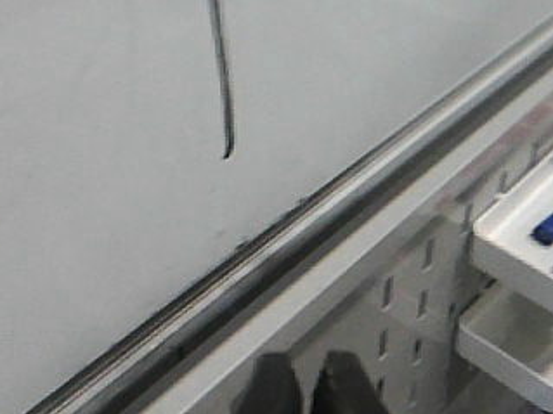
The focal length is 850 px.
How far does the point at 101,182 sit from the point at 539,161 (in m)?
0.385

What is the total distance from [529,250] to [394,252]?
0.117 metres

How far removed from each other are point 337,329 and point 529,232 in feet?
0.548

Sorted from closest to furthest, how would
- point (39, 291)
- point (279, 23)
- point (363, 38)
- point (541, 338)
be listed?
point (39, 291), point (279, 23), point (363, 38), point (541, 338)

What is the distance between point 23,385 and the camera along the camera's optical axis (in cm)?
26.3

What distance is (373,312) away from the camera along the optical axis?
455mm

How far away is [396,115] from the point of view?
0.367 meters

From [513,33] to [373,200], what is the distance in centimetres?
12.3

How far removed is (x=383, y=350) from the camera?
49.1 cm

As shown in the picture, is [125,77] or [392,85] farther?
[392,85]

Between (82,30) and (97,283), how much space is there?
0.084 metres

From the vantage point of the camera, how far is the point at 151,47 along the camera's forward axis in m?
0.242

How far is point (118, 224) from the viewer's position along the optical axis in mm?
264

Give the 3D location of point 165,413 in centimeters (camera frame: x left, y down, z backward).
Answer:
(4.2, 7.8, -33.0)

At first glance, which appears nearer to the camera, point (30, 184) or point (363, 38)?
point (30, 184)

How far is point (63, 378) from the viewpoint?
27.6cm

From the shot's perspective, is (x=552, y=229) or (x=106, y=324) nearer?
(x=106, y=324)

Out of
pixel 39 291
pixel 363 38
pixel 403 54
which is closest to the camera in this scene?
pixel 39 291

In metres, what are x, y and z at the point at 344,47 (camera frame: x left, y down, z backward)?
(-0.025, -0.059, -0.314)

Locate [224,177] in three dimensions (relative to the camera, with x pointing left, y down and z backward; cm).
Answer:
(1.8, -1.0, -29.4)

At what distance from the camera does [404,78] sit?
359mm

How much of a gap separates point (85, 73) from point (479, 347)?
0.397 metres

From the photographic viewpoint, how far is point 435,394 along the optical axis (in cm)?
59.6
